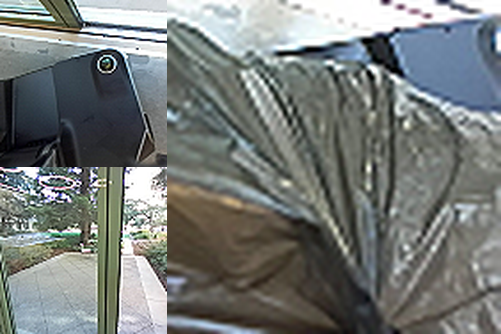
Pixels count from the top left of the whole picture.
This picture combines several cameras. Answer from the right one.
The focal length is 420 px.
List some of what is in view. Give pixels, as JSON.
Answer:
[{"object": "trash bag", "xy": [187, 197]}]

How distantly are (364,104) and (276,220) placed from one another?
67 millimetres

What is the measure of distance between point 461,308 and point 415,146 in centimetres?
5.8

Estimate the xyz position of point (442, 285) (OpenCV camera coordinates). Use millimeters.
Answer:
(33, 36, 134)

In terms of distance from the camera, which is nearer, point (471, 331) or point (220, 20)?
point (471, 331)

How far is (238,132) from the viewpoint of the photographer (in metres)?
0.135

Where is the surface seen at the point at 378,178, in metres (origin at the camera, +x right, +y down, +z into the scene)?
(0.015, 0.004, 0.145)

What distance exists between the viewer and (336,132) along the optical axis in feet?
0.495

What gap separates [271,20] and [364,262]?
0.832 metres

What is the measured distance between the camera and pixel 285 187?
126mm

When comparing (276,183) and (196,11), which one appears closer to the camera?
(276,183)

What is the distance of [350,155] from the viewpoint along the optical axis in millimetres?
147

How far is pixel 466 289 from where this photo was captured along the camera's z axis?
0.136m

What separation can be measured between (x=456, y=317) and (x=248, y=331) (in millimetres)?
62

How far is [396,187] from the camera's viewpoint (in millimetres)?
146

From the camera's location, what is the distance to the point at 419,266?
134 mm

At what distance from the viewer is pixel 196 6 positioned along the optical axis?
79.3cm
